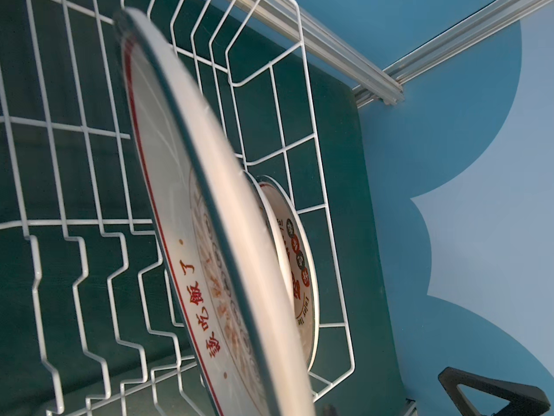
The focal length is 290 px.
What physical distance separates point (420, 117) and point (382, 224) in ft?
0.788

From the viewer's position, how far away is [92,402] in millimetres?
258

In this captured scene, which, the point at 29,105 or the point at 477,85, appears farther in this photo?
the point at 477,85

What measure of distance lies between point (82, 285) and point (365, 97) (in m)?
0.674

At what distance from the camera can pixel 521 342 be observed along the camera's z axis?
501 mm

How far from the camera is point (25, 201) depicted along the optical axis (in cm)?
26.8

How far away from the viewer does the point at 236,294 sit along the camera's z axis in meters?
0.066

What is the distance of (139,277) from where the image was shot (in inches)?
12.06

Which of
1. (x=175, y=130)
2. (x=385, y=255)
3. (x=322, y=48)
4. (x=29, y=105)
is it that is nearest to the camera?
(x=175, y=130)

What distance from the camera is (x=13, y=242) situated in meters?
0.257

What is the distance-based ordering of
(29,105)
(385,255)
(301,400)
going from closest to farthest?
(301,400)
(29,105)
(385,255)

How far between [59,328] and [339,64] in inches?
21.01

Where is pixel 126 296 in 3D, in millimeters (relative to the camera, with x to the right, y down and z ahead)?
(-146, 83, 296)

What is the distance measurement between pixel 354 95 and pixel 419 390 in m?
0.681

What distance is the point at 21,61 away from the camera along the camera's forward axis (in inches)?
11.47

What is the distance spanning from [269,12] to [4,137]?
318 millimetres

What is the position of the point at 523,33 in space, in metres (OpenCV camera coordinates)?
(0.448, -0.291, 0.532)

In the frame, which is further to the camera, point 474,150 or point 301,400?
point 474,150

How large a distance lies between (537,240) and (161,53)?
0.667 m

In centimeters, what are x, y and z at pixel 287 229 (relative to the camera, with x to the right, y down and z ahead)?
(0.9, 1.8, 23.2)

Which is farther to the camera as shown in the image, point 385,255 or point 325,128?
point 385,255

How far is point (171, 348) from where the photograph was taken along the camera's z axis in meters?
0.311

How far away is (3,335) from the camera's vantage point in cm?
23.8
